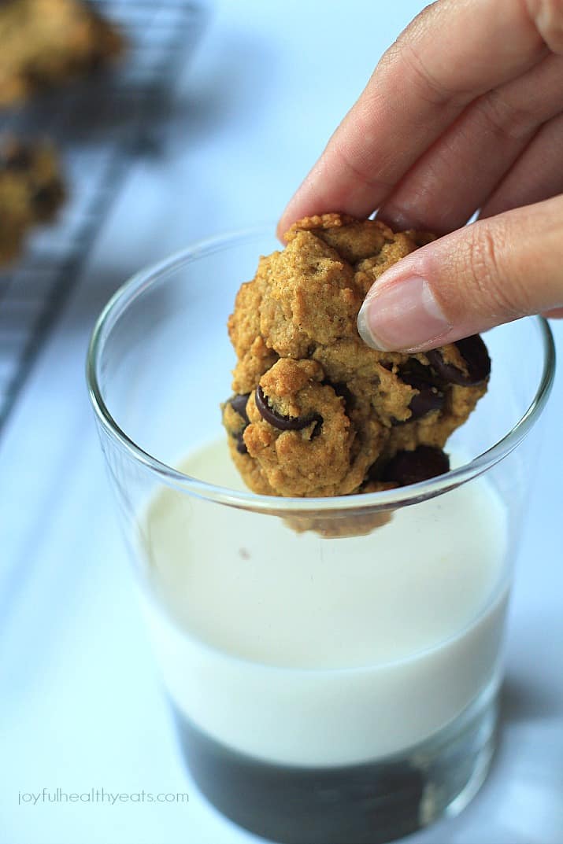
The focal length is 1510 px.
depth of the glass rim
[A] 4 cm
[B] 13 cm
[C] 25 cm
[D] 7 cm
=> [C] 25 cm
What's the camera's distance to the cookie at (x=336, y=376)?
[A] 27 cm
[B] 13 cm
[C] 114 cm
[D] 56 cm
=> [A] 27 cm
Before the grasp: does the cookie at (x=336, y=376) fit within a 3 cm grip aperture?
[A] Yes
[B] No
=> [B] No
